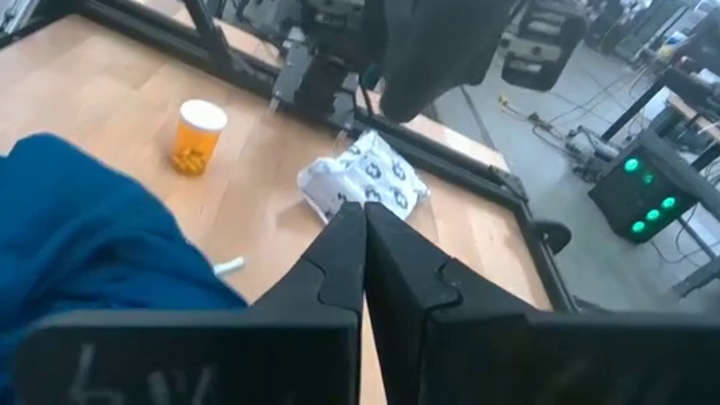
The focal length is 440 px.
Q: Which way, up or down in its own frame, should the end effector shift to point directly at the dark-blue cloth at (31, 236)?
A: Down
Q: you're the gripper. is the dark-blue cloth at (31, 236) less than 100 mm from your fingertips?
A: No
